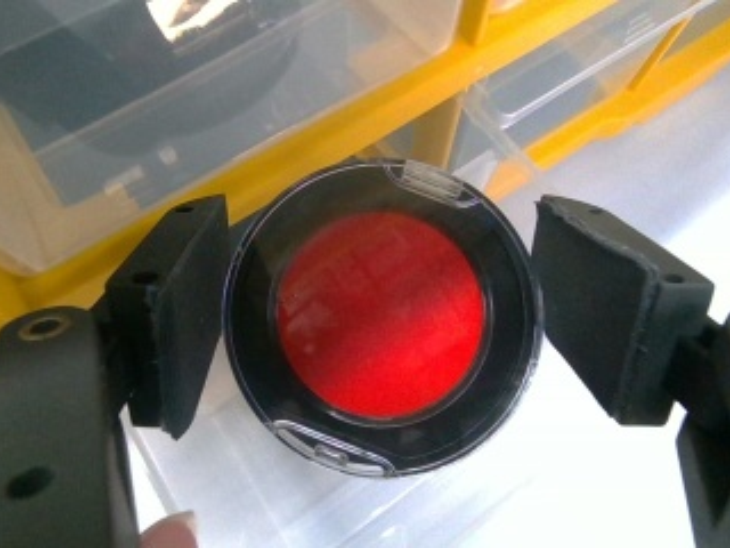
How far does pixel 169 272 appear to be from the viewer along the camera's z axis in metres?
0.073

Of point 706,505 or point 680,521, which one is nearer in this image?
point 706,505

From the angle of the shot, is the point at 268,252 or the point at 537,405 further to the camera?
the point at 537,405

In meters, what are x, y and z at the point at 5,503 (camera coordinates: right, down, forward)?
(-0.033, 0.021, 0.044)

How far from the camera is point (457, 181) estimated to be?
9.3 cm

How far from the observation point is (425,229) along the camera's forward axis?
9.1 cm

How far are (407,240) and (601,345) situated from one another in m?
0.038

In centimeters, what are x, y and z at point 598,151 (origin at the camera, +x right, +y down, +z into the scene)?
(12.0, -6.3, 25.7)

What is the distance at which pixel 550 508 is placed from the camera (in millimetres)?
198

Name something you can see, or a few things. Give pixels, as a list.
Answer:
- clear black-rimmed case [384, 320]

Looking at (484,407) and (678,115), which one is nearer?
(484,407)

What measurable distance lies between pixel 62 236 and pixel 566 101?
0.213 meters

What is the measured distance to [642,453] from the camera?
0.676 feet

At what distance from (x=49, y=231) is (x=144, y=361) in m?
0.050

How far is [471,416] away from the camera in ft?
0.283

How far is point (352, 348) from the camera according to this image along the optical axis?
0.286ft

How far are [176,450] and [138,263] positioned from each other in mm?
154

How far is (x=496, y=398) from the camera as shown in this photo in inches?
3.42
